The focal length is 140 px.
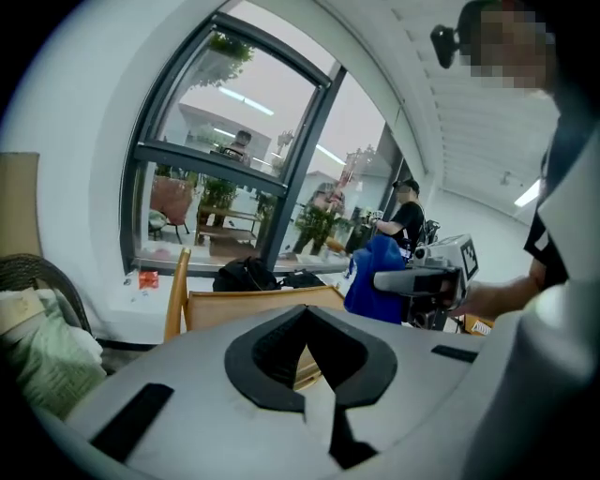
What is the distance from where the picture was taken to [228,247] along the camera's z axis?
0.908 m

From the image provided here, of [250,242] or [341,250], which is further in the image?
[341,250]

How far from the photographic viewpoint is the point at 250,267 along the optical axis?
852 millimetres

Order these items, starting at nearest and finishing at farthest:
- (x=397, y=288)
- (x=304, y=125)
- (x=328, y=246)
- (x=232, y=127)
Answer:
(x=397, y=288) < (x=232, y=127) < (x=304, y=125) < (x=328, y=246)

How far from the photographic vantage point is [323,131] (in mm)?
914

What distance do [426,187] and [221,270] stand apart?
3490mm

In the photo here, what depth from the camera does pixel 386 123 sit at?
42.46 inches

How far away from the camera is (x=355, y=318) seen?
0.081 metres

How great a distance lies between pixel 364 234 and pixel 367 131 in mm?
1311

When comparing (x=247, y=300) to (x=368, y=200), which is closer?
(x=247, y=300)

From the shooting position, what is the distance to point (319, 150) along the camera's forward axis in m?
0.993

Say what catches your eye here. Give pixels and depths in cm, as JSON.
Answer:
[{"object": "cart", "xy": [252, 305], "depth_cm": 43.9}, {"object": "blue cloth", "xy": [367, 302], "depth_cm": 16.7}]

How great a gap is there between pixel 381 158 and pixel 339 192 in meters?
0.863

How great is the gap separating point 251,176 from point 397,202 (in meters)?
2.084

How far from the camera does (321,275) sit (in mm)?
1450

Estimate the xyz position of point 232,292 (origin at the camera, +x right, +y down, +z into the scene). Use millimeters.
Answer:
(-238, 183, 429)

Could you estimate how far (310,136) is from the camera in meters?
0.768

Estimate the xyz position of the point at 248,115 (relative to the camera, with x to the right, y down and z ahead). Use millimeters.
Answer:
(-297, -677, 604)
